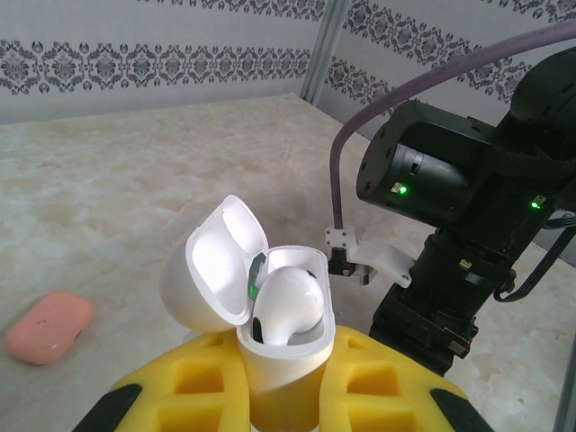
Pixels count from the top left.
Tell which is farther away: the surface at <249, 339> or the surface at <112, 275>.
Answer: The surface at <112, 275>
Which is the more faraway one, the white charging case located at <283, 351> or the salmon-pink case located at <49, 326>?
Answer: The salmon-pink case
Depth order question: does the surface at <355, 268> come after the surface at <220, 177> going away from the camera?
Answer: No
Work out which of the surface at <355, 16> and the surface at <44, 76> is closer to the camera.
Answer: The surface at <44, 76>
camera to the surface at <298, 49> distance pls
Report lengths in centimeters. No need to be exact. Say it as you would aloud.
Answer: Eighty-three centimetres
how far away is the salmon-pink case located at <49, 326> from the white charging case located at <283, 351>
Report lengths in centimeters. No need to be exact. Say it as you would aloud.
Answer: Twenty-eight centimetres
